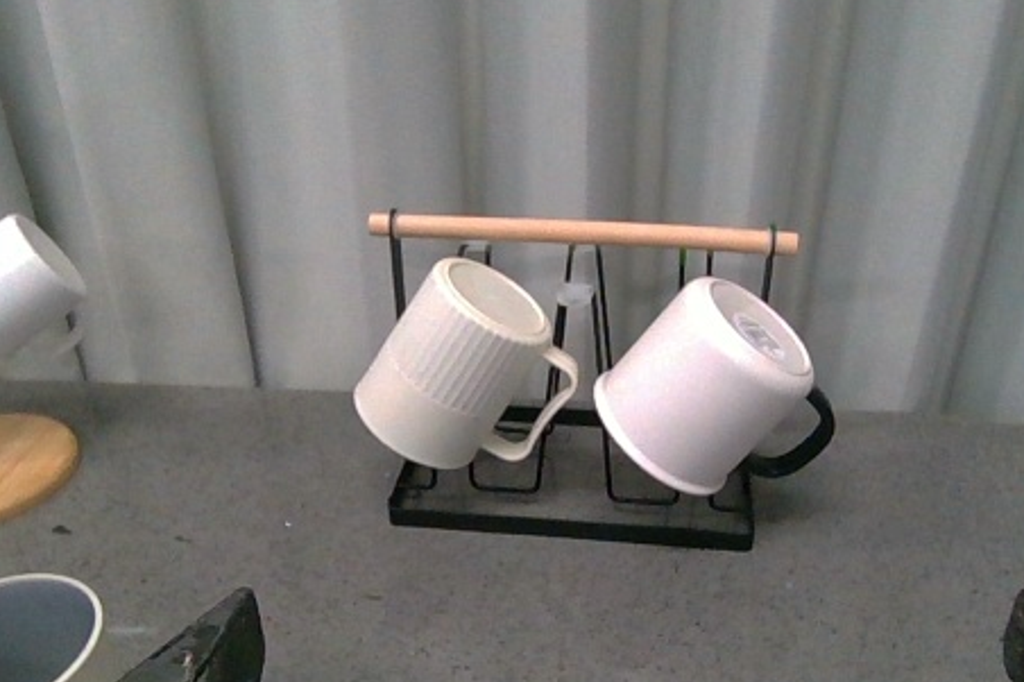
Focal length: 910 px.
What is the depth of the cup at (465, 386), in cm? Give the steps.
Physical span ~ 11.4 cm
Edge pixels: (417, 462), (526, 293)
Span in the image = sqrt((526 - 417)**2 + (462 - 293)**2) = 201 px
Distance from the camera = focal length * physical span / span in the image = 910 * 11.4 / 201 = 51.6 cm
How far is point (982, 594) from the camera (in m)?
0.508
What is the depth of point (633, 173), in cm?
63.8
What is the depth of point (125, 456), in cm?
63.0
